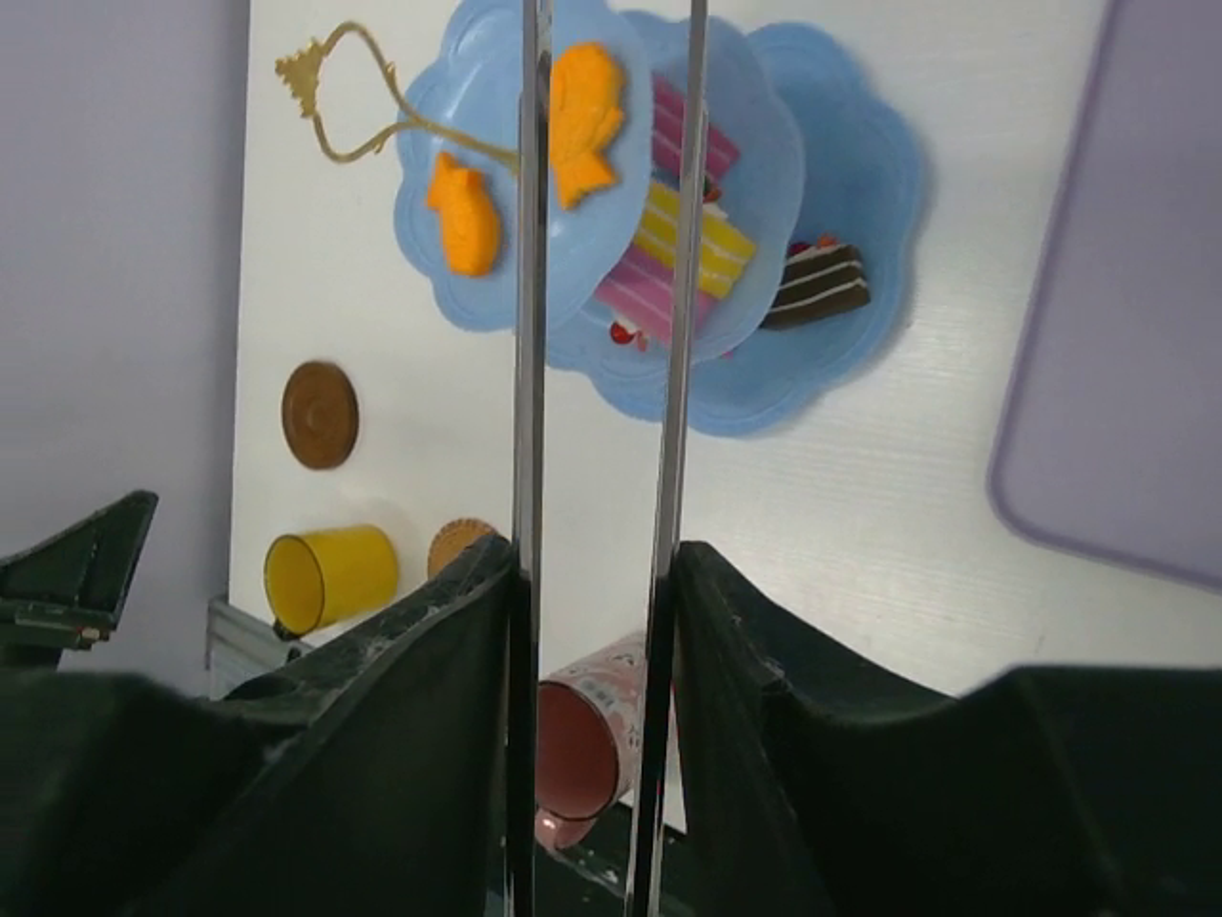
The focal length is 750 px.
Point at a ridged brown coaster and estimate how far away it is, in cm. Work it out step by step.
Position in the image: (319, 415)
Edge pixels: (319, 362), (319, 469)
Size in pixels = 469 - 362 = 107 px
True size ≈ 10.6 cm
Depth = focal length × true size / size in pixels = 750 × 10.6 / 107 = 74.3 cm
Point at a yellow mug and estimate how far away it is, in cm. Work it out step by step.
Position in the image: (333, 574)
Edge pixels: (266, 593), (395, 550)
Size in pixels = √((395 - 266)² + (593 - 550)²) = 136 px
True size ≈ 11.8 cm
Depth = focal length × true size / size in pixels = 750 × 11.8 / 136 = 65.1 cm
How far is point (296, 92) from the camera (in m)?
0.709
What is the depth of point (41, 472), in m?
0.715
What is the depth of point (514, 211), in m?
0.340
